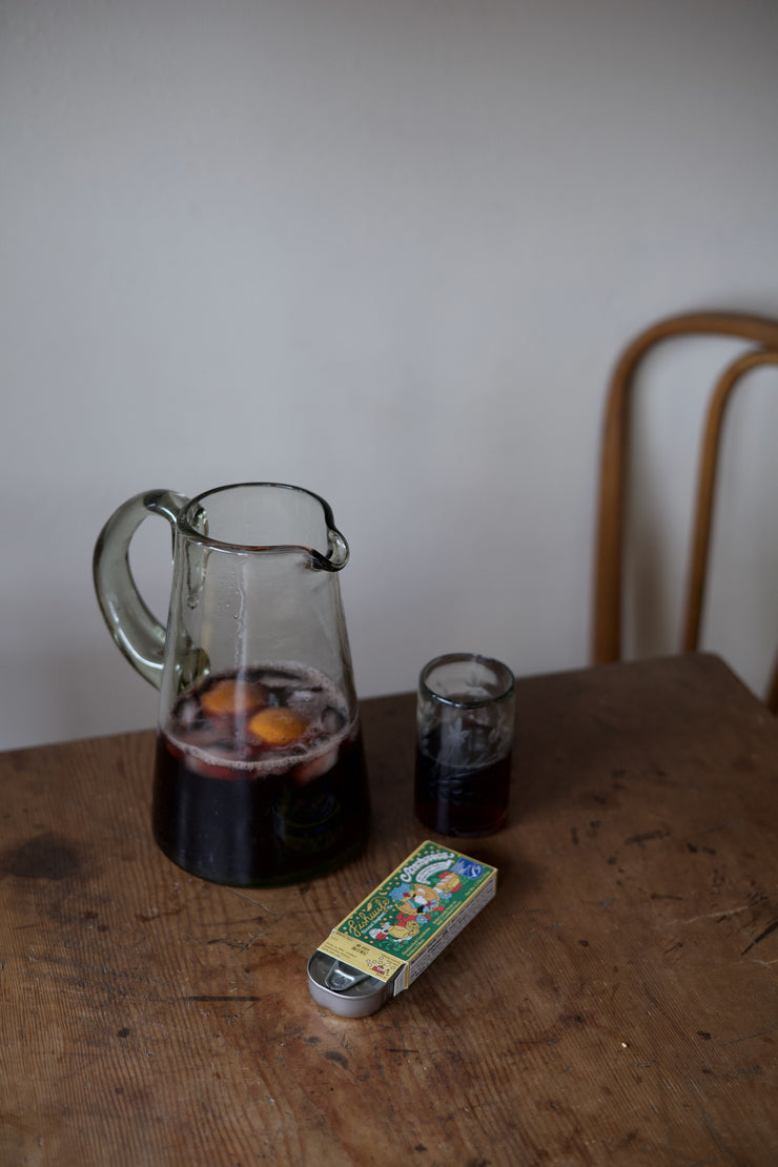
depth of the small tin can:
88.7 cm
extra camera distance the spot at pixel (525, 203) compared to the handblown glass pitcher @ (245, 681):
37.0 cm
nearest to cam (the glass pitcher handle|the spot at pixel (4, 350)):
the glass pitcher handle
distance camera to the short glass tumbler:
97.9 cm
the spot at pixel (452, 787) camera range:
98.2 cm
